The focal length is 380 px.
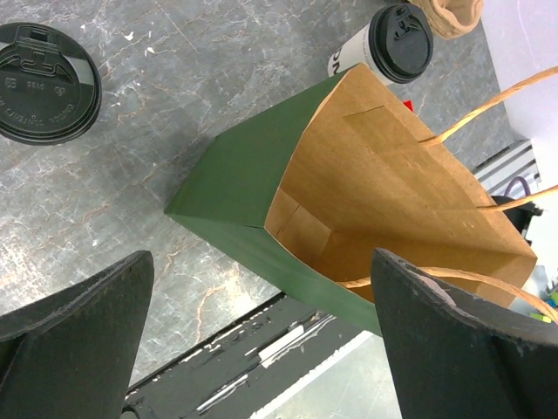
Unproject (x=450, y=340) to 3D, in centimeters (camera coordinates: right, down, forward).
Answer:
(3.8, 3.0, 8.6)

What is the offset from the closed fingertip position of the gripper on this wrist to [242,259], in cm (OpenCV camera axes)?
(-3.1, 3.5, 25.3)

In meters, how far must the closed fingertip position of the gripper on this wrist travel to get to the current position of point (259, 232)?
0.057

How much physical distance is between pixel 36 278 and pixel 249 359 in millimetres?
263

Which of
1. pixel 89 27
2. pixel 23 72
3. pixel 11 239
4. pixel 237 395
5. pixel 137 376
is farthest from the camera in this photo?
pixel 237 395

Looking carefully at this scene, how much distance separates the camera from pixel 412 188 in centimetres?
30.4

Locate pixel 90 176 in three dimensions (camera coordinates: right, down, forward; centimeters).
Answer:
(-20.0, -3.4, 38.9)

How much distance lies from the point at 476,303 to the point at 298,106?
6.84 inches

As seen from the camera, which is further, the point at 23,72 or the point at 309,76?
the point at 309,76

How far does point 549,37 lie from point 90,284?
811 mm

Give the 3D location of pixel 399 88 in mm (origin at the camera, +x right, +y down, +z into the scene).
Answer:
(187, -188, 593)

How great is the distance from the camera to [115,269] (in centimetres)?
11.5

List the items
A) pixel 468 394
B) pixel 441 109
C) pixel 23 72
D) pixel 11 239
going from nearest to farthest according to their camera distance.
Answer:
pixel 468 394 < pixel 23 72 < pixel 11 239 < pixel 441 109

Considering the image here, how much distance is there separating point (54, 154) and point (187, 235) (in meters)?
0.162

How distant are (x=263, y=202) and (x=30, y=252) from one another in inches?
11.53

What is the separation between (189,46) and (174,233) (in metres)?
0.219

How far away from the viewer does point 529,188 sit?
0.753 m

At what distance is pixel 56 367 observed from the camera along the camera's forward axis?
0.254ft

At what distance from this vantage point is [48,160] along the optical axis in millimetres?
371

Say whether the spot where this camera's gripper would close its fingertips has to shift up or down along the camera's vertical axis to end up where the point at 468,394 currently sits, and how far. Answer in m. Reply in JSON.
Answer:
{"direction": "down", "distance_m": 0.019}

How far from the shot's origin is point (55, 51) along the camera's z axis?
27.0 centimetres

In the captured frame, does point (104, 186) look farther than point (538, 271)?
No

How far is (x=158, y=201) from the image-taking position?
42.3 cm

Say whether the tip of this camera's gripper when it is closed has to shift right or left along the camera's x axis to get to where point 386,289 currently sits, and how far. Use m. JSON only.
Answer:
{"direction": "right", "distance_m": 0.044}

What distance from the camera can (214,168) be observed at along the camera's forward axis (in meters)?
0.336

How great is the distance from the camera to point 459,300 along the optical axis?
94 mm
